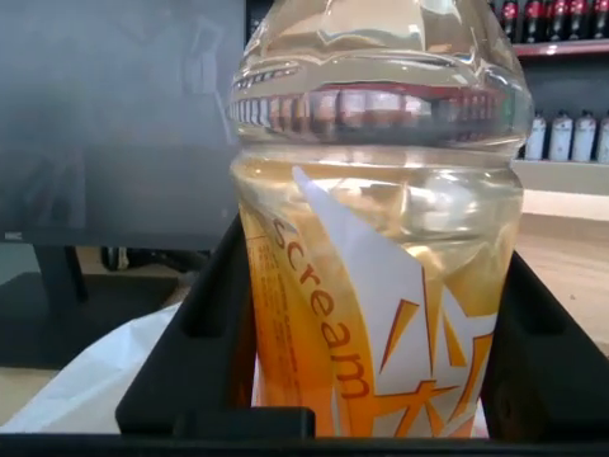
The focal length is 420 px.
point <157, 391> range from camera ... 2.7 inches.
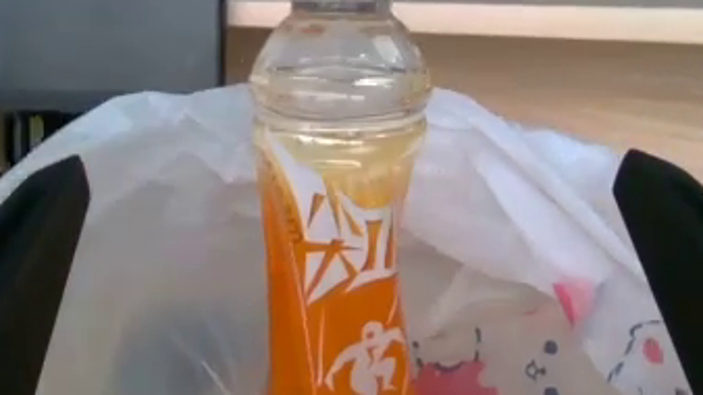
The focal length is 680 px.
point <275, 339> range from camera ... 10.0 inches.
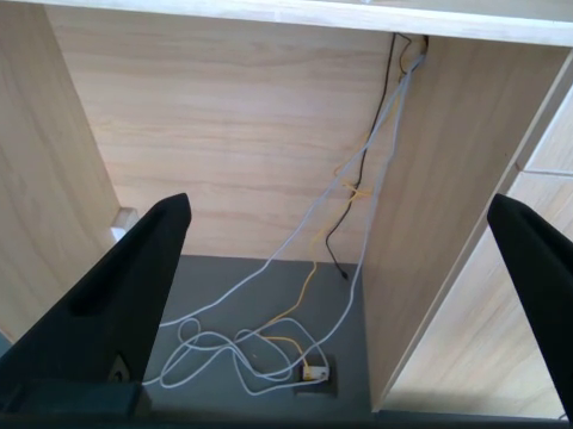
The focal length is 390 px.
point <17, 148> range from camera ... 29.9 inches.
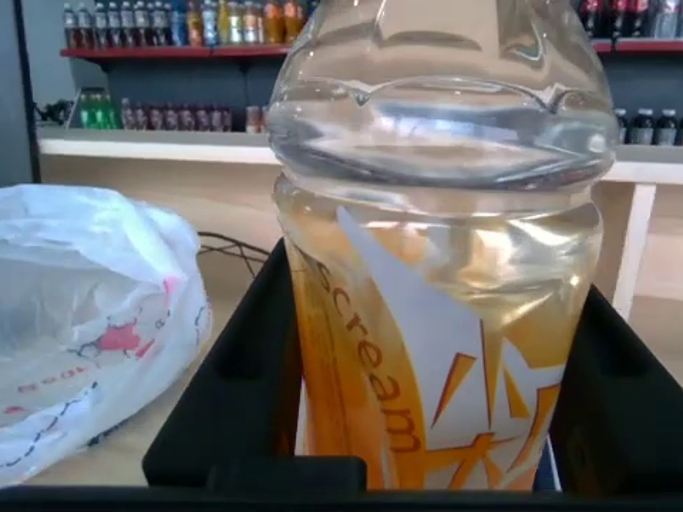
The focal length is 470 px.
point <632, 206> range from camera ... 16.0 inches.
